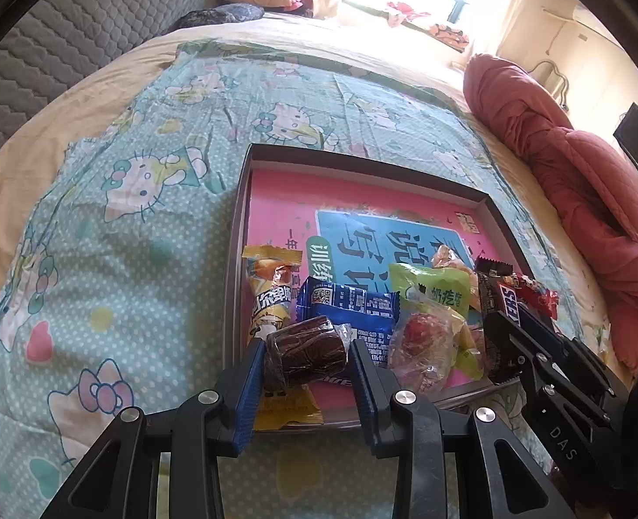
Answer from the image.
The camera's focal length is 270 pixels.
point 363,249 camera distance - 22.1 cm
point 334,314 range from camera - 15.1 cm
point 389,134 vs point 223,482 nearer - Point 223,482
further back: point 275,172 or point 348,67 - Point 348,67
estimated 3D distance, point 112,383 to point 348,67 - 66.1 cm
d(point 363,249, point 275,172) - 11.0 cm
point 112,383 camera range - 10.8 cm
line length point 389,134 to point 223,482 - 44.2 cm
